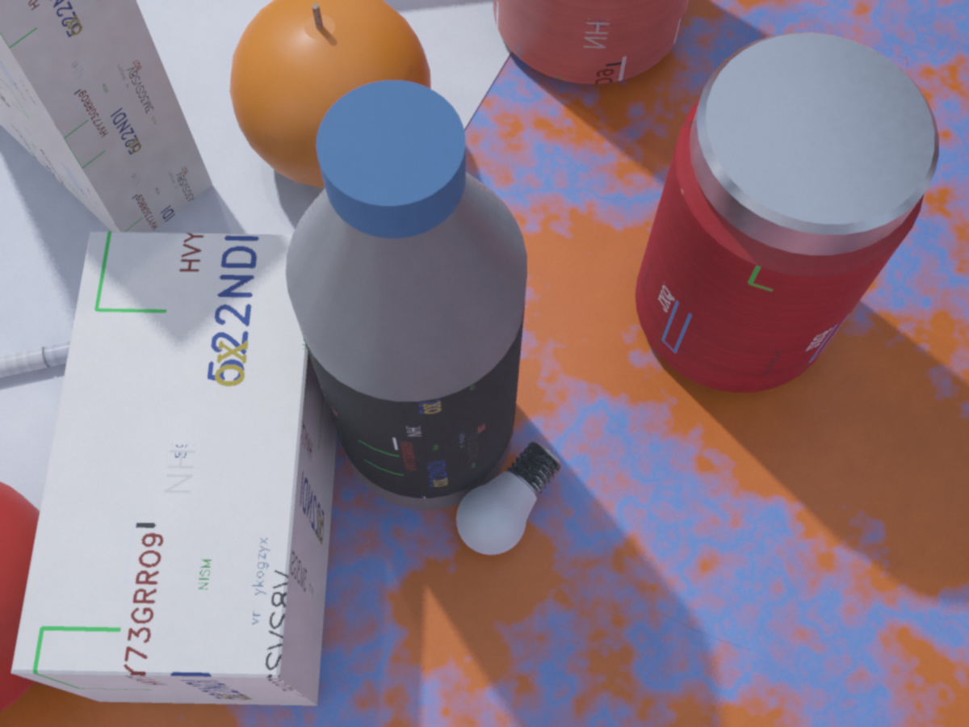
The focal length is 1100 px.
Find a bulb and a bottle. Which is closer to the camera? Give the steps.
Bulb: pixel (505, 502), depth ≈ 34.7 cm
Bottle: pixel (410, 297), depth ≈ 24.2 cm
Compare the depths: 24.2 < 34.7
Closer: bottle
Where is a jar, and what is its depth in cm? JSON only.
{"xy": [782, 208], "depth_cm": 28.3}
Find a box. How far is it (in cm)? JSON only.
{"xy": [183, 483], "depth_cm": 29.6}
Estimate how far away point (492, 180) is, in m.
0.418
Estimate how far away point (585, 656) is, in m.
0.350
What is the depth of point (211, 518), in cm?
29.2
